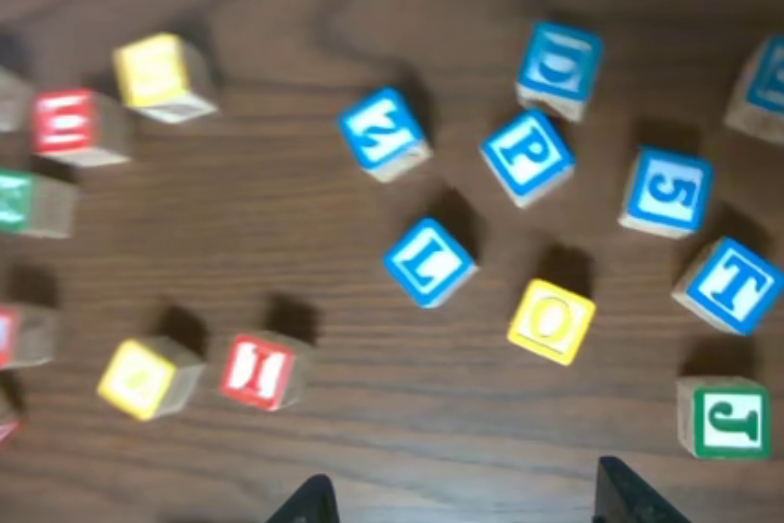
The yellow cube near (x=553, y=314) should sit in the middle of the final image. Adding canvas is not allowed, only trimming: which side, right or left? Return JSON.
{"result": "left"}

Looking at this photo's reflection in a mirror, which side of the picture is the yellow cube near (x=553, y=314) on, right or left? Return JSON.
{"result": "left"}

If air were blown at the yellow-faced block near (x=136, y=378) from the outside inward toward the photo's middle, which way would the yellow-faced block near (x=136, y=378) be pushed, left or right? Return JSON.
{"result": "right"}

